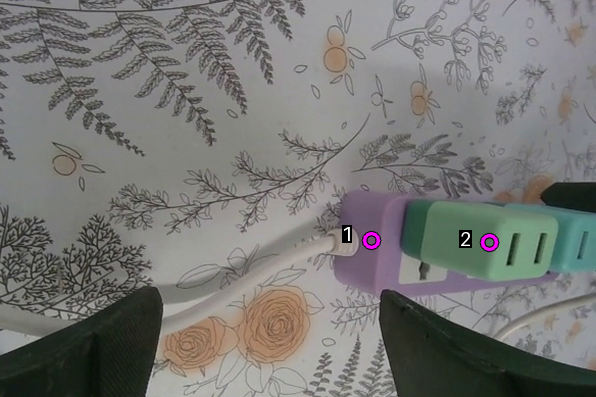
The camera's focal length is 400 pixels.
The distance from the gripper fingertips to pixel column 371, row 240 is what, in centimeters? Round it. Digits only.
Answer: 6
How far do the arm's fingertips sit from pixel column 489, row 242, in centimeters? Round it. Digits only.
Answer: 8
